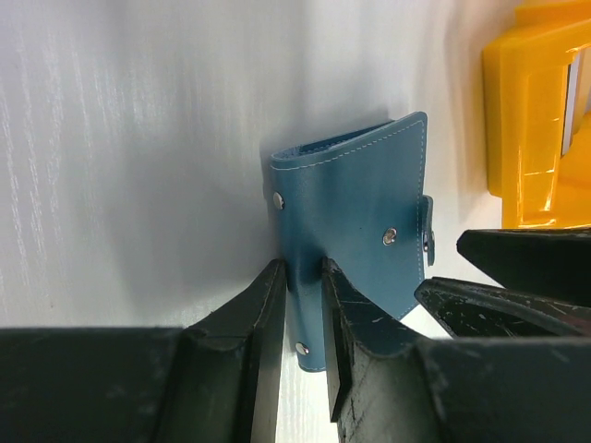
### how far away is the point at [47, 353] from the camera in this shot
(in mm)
33 millimeters

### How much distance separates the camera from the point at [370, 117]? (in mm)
160 millimeters

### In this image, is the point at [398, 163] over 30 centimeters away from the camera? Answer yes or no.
no

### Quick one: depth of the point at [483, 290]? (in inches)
5.0 inches

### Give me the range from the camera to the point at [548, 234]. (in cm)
13.9 centimeters

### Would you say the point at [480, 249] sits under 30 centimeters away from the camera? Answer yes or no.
yes

